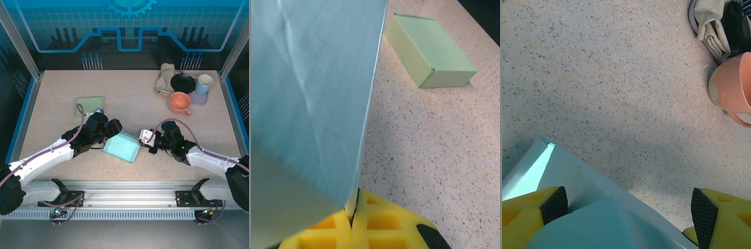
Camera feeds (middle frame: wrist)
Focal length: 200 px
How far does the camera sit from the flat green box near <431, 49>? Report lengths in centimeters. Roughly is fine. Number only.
34
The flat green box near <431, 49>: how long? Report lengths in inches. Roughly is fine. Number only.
7
